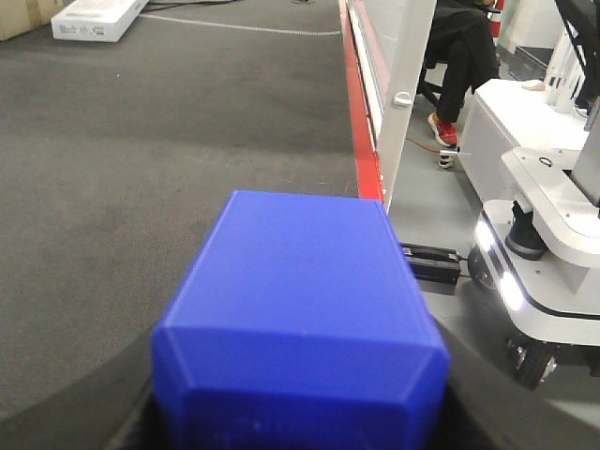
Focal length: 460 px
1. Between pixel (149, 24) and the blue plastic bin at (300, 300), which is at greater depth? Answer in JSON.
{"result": "pixel (149, 24)"}
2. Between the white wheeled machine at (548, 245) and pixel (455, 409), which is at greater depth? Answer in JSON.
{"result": "white wheeled machine at (548, 245)"}
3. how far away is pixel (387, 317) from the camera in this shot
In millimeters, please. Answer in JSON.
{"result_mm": 80}
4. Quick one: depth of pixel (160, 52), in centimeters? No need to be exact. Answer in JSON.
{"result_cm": 106}
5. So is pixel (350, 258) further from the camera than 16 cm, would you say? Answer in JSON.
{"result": false}
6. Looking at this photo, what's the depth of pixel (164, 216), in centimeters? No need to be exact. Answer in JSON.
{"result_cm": 54}
